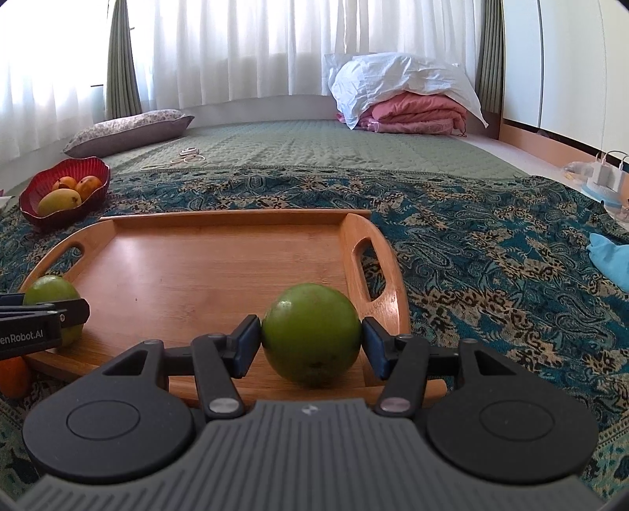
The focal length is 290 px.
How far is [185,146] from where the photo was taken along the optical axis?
100.3 cm

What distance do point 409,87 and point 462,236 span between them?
1111 mm

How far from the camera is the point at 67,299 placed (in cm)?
16.3

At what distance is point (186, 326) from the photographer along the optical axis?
0.689 feet

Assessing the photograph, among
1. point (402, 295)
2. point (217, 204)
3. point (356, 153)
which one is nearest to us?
point (402, 295)

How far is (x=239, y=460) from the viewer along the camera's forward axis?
0.041 m

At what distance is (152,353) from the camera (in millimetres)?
76

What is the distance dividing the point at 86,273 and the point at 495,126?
6.132 ft

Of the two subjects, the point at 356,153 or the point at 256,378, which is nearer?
the point at 256,378

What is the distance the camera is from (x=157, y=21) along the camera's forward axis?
1195 millimetres

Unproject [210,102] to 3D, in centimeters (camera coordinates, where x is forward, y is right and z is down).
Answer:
(150.4, -58.5, -87.4)

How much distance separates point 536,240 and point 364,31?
5.066 ft

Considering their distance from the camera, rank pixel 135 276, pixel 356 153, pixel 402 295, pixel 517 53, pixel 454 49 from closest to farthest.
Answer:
pixel 402 295 < pixel 135 276 < pixel 356 153 < pixel 517 53 < pixel 454 49

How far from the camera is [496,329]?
0.206 meters

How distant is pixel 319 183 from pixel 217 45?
4.731ft

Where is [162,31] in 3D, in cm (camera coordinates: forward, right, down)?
(123.9, -89.8, -133.2)

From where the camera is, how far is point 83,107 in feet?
3.696

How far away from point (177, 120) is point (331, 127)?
74.3cm

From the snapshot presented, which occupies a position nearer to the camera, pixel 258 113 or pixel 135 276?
pixel 135 276

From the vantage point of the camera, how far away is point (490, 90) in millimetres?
1269

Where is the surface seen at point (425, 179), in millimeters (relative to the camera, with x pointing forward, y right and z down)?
(577, 244, -151)

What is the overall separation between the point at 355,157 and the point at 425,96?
0.756 meters

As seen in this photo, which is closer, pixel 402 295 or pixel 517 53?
pixel 402 295
